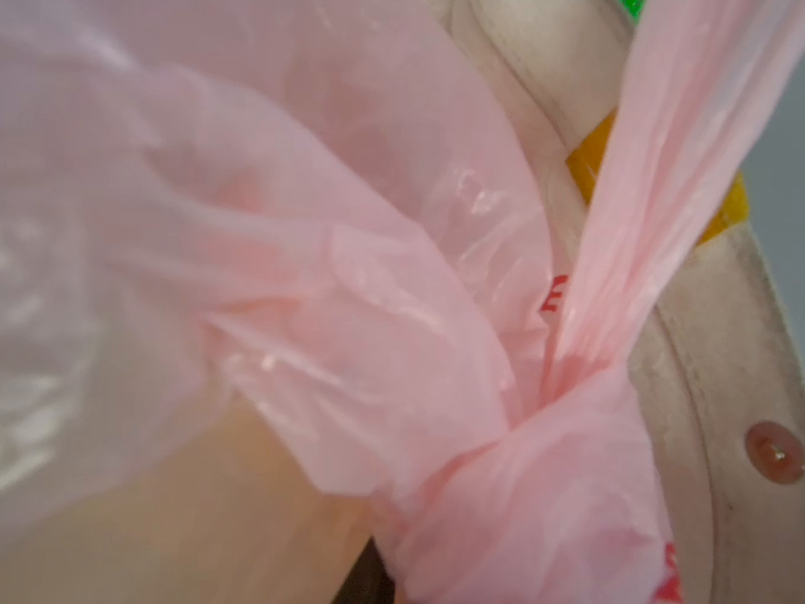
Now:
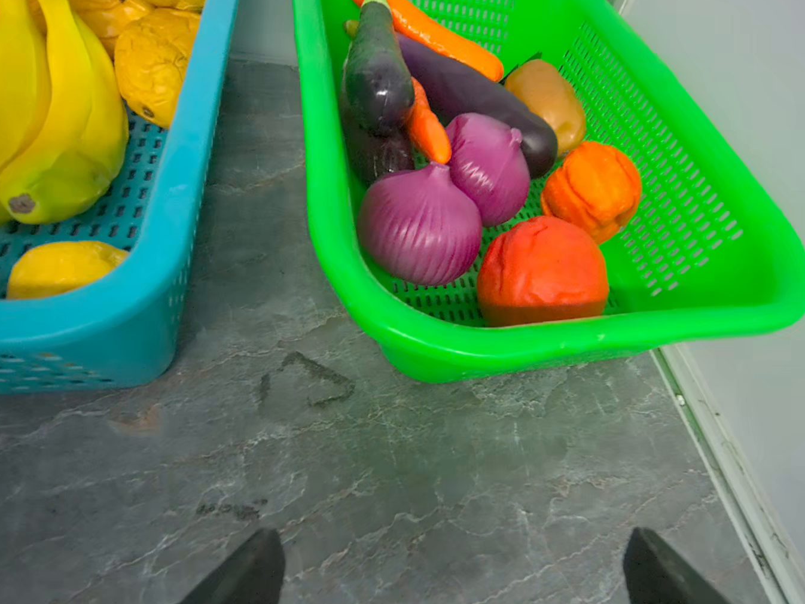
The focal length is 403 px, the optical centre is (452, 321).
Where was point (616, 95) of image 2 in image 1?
out of view
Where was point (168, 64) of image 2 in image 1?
out of view
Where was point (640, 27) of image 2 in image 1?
out of view
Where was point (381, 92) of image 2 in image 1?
out of view
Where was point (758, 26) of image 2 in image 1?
out of view
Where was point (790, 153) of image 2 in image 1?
out of view
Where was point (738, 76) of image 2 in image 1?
out of view
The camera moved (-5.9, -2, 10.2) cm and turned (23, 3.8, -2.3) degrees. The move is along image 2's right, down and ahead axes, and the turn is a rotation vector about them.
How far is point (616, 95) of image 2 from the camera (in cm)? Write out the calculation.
Same point in image 1: out of view, so can't triangulate
Depth by eye ≈ 32.8 cm
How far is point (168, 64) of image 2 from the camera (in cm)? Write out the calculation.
Same point in image 1: out of view, so can't triangulate
Depth by eye ≈ 25.5 cm
